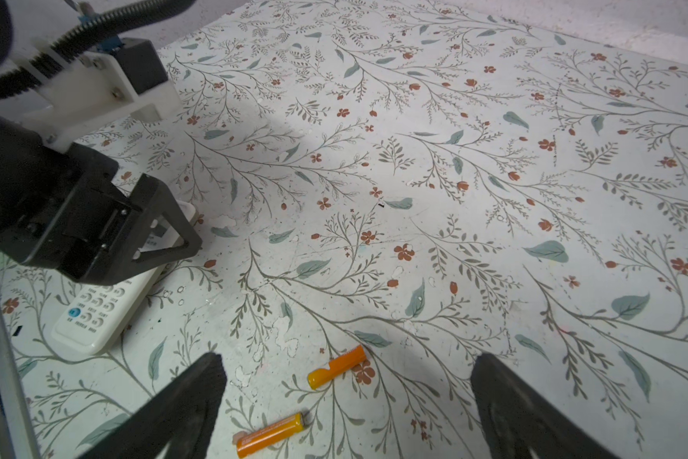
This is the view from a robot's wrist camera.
How much more forward travel do the fingers need to be level with the batteries seen at (337,366)?
5.9cm
Give the horizontal offset in the image from the fingertips to the batteries seen at (337,366).
left by 0.7cm
